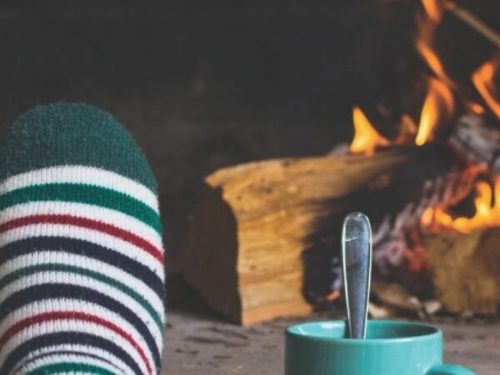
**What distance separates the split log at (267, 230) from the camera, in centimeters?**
146.0 centimeters

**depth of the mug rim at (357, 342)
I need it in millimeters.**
906 millimeters

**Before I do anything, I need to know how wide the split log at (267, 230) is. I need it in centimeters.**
14.5 centimeters

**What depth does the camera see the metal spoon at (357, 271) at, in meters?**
0.937 meters

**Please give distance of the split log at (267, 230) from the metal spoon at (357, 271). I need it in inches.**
20.7 inches

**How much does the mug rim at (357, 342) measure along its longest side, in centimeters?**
8.5 centimeters

